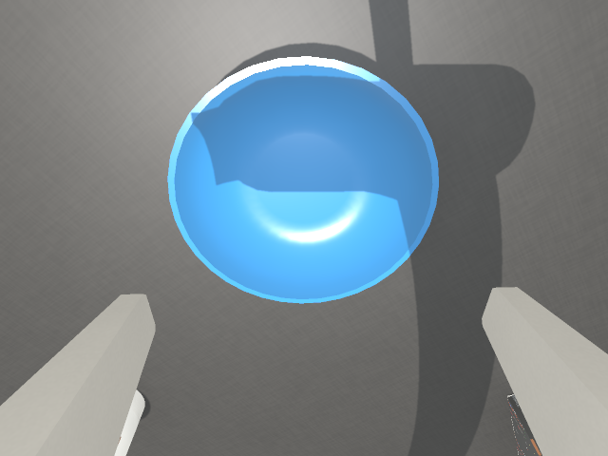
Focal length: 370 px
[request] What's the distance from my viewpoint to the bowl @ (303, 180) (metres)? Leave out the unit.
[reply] 0.198
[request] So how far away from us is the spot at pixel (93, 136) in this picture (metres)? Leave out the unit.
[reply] 0.189
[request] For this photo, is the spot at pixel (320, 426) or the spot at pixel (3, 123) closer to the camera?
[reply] spot at pixel (3, 123)
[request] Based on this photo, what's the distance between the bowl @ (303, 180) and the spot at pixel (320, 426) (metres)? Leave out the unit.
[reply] 0.234
